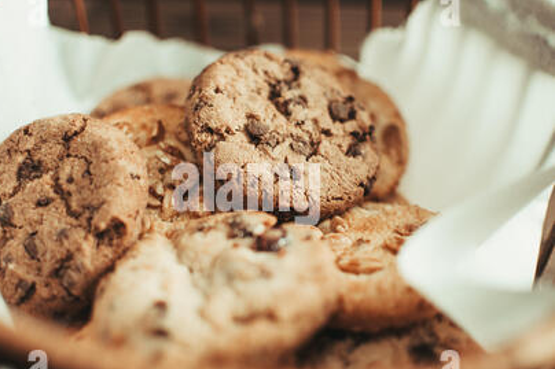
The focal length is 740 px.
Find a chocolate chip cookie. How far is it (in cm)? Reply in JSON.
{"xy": [217, 291], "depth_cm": 22.3}
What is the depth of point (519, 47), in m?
0.290
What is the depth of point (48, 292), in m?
0.242
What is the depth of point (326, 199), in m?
0.267
